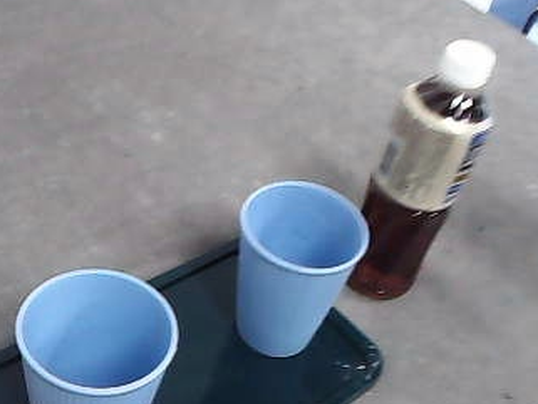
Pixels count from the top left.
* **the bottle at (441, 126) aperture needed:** 0.06 m
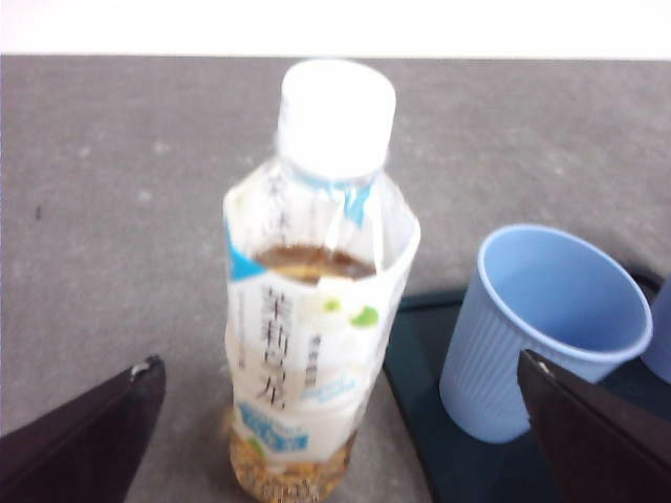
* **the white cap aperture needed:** 0.03 m
